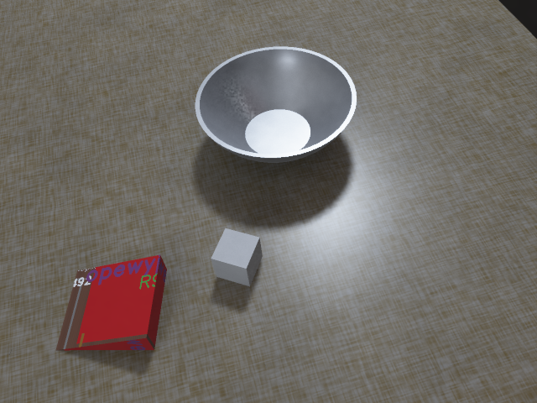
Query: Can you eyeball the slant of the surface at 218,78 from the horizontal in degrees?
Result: 64°
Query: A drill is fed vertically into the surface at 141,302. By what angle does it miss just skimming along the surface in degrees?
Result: 73°
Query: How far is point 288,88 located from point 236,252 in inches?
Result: 7.4 in
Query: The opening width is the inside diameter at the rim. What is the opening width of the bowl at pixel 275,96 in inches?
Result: 5.1 in
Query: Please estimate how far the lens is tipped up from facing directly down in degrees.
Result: 37°
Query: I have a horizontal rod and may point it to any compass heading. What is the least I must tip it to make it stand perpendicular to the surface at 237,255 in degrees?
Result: 90°
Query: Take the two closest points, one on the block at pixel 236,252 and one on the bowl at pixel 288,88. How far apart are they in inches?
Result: 2.4 in
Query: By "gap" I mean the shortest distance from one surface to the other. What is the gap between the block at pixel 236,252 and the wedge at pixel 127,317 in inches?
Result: 1.6 in
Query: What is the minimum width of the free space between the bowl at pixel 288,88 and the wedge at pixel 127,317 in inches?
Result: 3.8 in
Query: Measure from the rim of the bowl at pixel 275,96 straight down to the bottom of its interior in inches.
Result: 1.7 in
